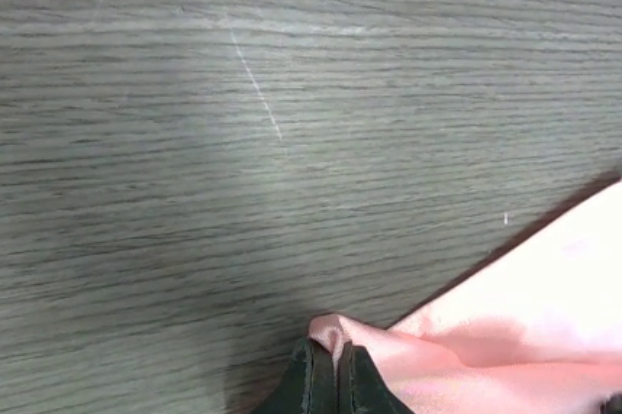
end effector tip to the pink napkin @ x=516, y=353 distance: 7 cm
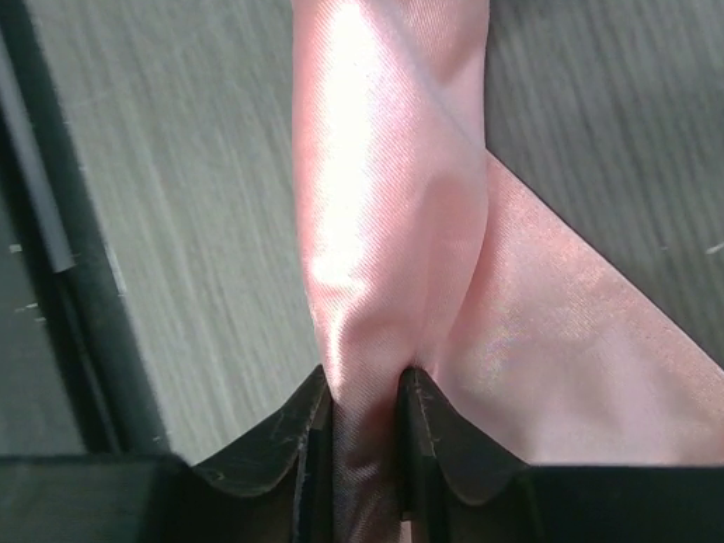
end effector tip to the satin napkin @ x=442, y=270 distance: 4 cm
